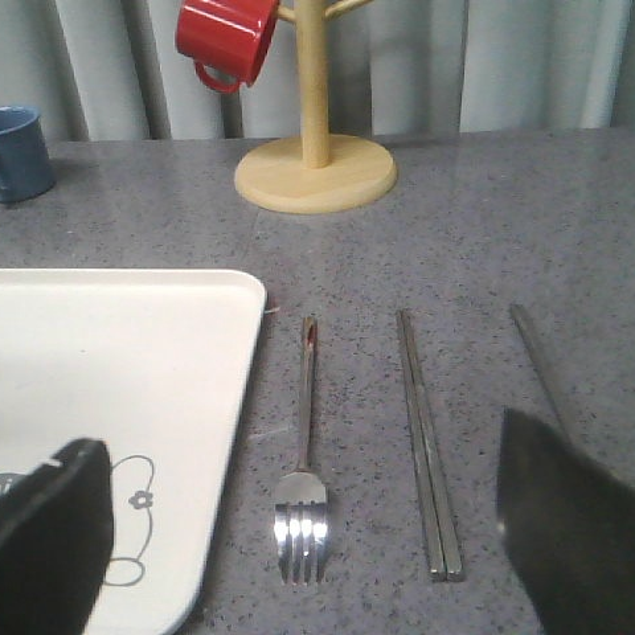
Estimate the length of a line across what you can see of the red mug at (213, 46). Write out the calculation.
Real size ≈ 7.5 cm
Edges: (176, 46), (269, 46)
Apparent size = 269 − 176 = 93 px
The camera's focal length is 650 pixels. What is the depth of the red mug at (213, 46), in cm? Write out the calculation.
Depth = focal length × real size ÷ apparent size = 650 × 7.5 ÷ 93 = 52.4 cm
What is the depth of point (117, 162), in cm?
65.7
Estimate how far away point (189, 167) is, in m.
0.637
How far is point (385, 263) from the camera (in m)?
0.475
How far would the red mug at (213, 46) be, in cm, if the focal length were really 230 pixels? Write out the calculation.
Depth = focal length × real size ÷ apparent size = 230 × 7.5 ÷ 93 = 18.5 cm
